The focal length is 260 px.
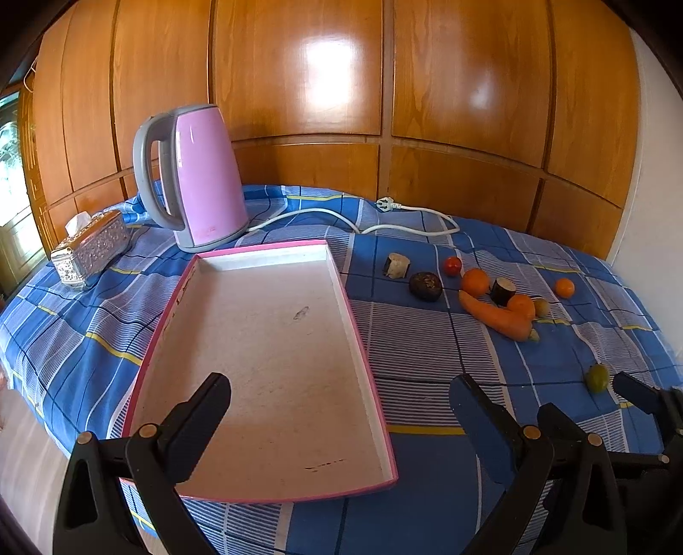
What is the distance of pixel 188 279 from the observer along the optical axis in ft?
0.951

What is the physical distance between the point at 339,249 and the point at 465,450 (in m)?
0.303

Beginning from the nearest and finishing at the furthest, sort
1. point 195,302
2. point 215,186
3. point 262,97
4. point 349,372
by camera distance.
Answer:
point 349,372
point 195,302
point 215,186
point 262,97

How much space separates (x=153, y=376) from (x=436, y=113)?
23.77 inches

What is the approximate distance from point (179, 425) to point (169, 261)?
15.63 inches

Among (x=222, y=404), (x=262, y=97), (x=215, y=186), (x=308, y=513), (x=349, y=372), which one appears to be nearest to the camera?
(x=222, y=404)

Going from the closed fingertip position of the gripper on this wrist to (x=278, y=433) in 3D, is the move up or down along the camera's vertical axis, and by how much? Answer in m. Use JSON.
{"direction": "down", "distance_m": 0.063}

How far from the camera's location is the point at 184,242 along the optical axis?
37.3cm

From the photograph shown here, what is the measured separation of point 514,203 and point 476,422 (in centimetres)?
60.2

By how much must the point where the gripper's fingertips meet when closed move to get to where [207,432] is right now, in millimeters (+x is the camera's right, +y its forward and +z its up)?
(-49, -51, -16)

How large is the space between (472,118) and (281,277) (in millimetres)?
488

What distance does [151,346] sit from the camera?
0.190 metres

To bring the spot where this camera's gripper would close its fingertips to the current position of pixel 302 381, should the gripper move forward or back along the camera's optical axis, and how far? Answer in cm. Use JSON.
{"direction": "forward", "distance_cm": 7.5}

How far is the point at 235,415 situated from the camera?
17.6 cm

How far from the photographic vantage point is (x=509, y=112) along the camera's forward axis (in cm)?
36.0

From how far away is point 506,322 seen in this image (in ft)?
0.816

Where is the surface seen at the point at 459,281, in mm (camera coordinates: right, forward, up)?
(170, 343, 23)

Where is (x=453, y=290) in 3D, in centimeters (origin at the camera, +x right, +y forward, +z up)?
(15.2, 32.5, 0.9)

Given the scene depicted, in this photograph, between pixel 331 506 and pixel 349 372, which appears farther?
pixel 349 372

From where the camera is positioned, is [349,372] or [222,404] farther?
[349,372]

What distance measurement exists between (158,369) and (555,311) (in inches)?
19.47

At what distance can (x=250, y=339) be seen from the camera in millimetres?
240

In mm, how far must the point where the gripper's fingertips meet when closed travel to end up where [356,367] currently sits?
86

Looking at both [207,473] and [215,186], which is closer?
[207,473]

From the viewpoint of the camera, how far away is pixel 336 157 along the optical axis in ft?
1.605

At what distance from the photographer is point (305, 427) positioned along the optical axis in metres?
0.173

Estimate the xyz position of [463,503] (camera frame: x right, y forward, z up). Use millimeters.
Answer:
(85, 123, -142)
